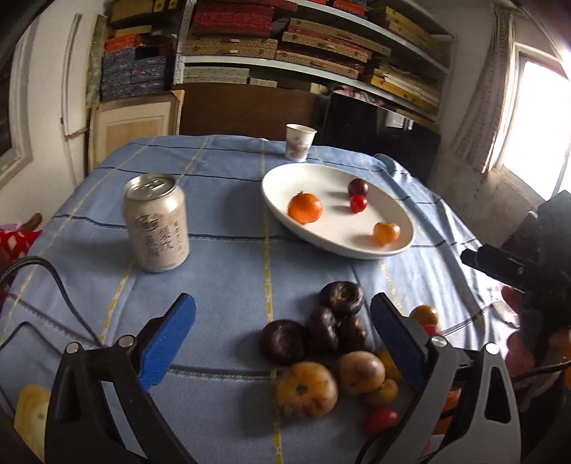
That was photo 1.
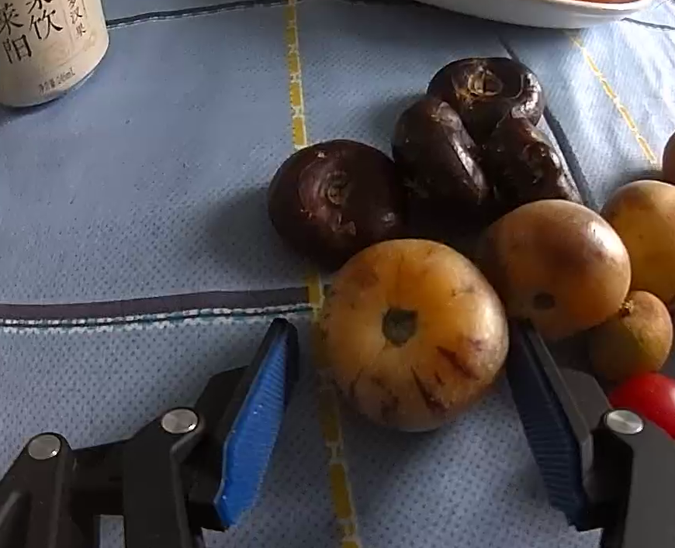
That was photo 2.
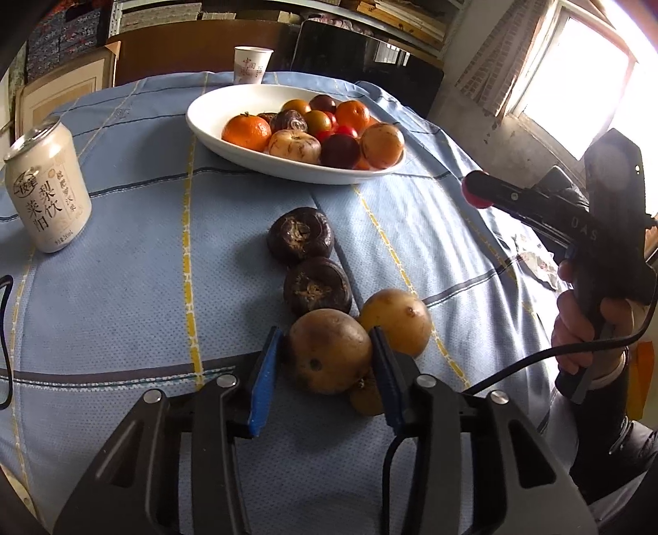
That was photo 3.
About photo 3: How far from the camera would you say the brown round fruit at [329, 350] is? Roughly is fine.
10 cm
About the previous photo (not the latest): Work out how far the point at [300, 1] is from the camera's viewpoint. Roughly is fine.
22 cm
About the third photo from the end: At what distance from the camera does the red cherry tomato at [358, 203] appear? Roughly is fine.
35 cm
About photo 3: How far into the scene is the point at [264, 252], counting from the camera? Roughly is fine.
17 cm
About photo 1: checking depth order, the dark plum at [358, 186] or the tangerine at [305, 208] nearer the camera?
the tangerine
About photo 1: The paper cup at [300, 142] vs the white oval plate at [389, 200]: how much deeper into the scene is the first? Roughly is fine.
10 cm
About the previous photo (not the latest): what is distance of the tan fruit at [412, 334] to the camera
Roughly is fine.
10 cm
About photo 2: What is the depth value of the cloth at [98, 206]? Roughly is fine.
15 cm
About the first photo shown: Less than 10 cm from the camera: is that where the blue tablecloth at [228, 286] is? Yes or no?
no
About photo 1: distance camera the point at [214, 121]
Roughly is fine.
113 cm
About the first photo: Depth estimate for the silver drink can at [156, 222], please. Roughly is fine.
17 cm
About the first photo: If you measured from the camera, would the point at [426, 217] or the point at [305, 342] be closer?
the point at [305, 342]
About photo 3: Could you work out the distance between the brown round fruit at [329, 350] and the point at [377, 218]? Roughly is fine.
16 cm
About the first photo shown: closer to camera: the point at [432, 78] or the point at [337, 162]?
the point at [337, 162]
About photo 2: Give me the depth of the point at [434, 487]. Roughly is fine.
11 cm
